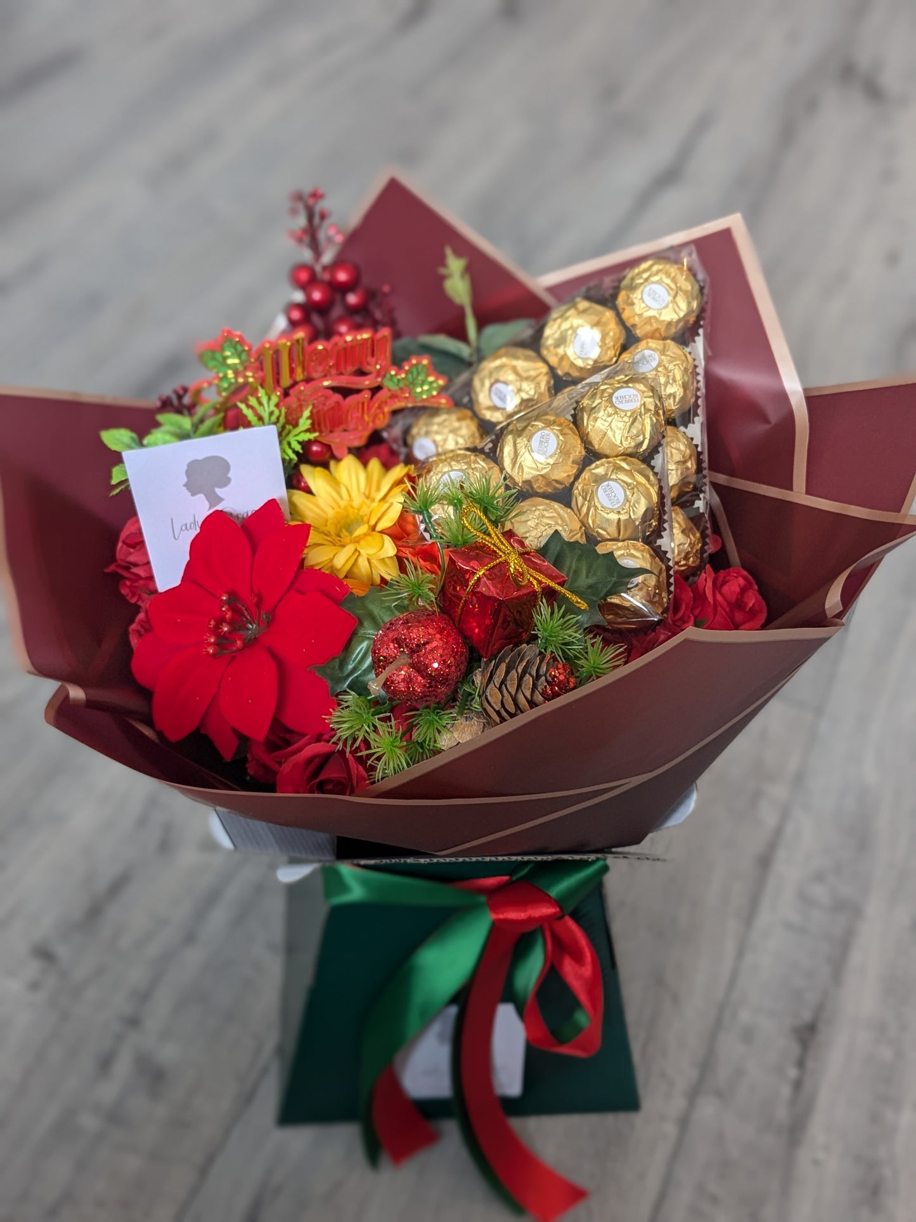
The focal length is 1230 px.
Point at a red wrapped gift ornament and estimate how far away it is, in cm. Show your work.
Position in the image: (497, 586)
Edge pixels: (475, 511), (509, 644)
Apparent size = sqrt((509 - 475)^2 + (644 - 511)^2) = 137 px
Actual size: about 4.7 cm
Depth = focal length * actual size / apparent size = 1230 * 4.7 / 137 = 42.2 cm
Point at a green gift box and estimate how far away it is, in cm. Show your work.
Position in the image: (371, 961)
Edge pixels: (283, 980), (628, 1041)
Apparent size = sqrt((628 - 283)^2 + (1041 - 980)^2) = 350 px
Actual size: about 17.6 cm
Depth = focal length * actual size / apparent size = 1230 * 17.6 / 350 = 61.9 cm
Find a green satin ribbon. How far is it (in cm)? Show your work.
Position in the image: (446, 954)
Edge pixels: (361, 1050), (602, 859)
Apparent size = sqrt((602 - 361)^2 + (1050 - 859)^2) = 308 px
Actual size: about 13.6 cm
Depth = focal length * actual size / apparent size = 1230 * 13.6 / 308 = 54.3 cm
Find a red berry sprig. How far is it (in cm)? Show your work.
Position in the image: (329, 279)
Edge pixels: (295, 191), (349, 334)
Apparent size = sqrt((349 - 295)^2 + (334 - 191)^2) = 153 px
Actual size: about 6.8 cm
Depth = focal length * actual size / apparent size = 1230 * 6.8 / 153 = 54.7 cm
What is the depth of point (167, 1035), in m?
0.653
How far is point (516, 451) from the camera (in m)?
0.459
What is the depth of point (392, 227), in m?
0.548
